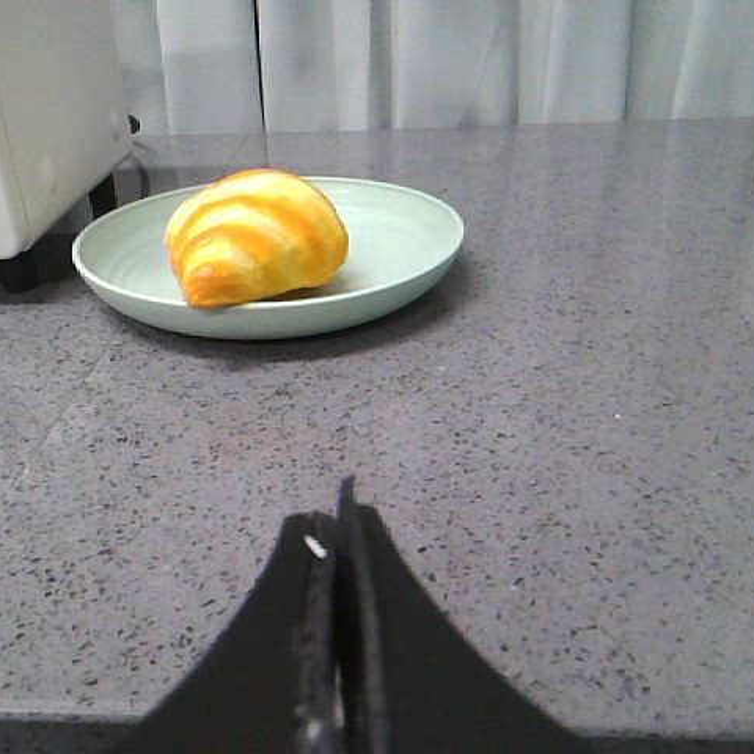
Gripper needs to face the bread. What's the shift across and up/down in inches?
1.2 inches left / 0.3 inches up.
